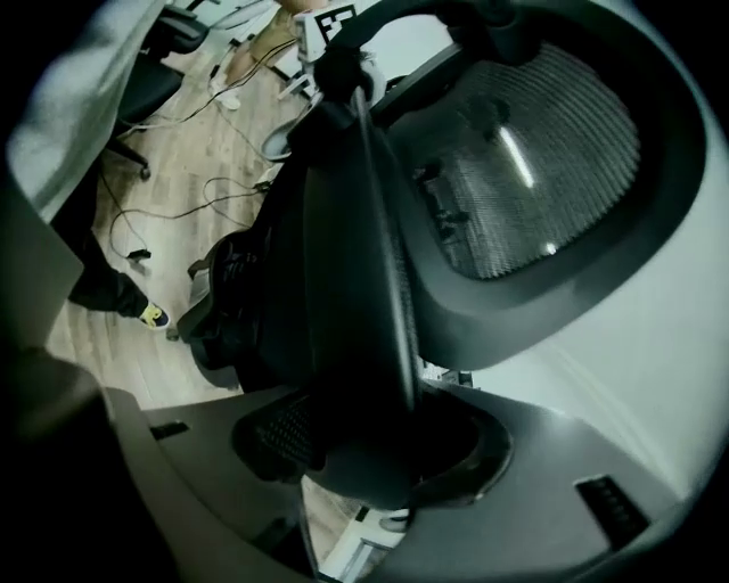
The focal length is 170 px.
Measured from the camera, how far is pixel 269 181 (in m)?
0.96

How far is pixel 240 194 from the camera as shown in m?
0.94

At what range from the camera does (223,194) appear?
0.83 meters

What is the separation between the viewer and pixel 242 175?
0.95 metres
